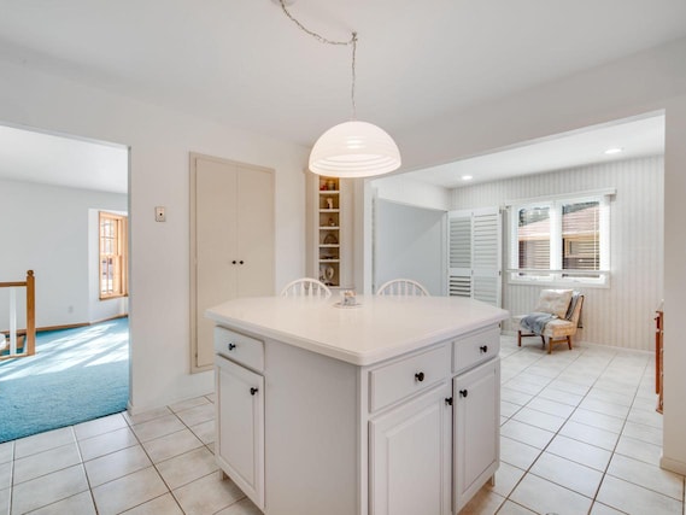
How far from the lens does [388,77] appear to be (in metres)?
2.33

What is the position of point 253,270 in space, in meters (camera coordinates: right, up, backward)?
(-0.90, -0.13, -3.34)

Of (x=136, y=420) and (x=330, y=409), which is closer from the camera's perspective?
(x=330, y=409)

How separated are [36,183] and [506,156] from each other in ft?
23.5

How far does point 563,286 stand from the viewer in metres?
4.79

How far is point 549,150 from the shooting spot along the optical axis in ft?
12.7

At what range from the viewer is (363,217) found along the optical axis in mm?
3586

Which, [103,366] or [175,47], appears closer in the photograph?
[175,47]

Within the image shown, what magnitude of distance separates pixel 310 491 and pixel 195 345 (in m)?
2.11

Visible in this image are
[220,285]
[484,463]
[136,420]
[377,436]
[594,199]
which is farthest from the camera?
[594,199]

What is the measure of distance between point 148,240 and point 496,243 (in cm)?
474

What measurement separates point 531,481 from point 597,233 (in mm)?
3906

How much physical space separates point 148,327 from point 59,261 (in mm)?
4517

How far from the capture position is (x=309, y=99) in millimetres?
2652

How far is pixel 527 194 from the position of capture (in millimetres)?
5071

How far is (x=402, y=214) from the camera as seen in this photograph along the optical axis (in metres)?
6.20

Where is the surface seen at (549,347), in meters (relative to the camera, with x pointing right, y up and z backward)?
(2.57, -1.13, -4.22)

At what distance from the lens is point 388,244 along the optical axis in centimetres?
600

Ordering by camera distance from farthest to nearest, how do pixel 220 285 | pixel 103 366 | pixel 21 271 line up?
1. pixel 21 271
2. pixel 103 366
3. pixel 220 285

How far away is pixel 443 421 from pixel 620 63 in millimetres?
2399

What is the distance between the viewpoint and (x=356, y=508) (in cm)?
105

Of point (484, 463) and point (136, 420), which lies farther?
point (136, 420)

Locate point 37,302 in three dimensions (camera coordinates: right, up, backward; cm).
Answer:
(-509, -74, -550)
